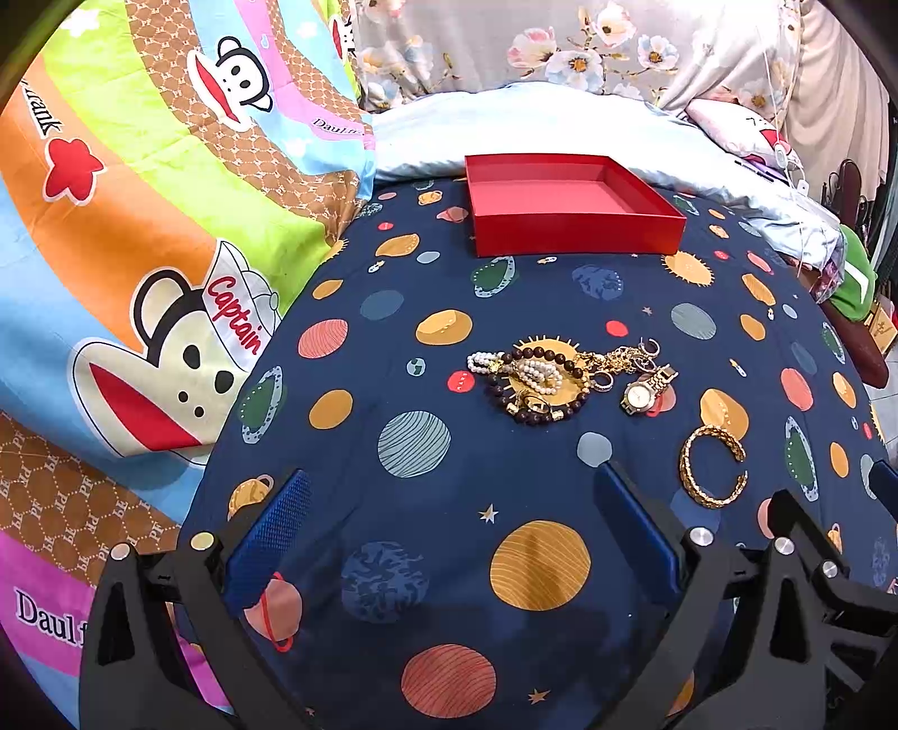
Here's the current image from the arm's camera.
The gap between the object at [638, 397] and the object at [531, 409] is 2.5 cm.
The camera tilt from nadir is 41 deg.
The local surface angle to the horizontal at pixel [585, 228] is 90 deg.
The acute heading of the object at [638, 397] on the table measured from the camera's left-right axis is 30 deg.
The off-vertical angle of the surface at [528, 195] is 89 deg.
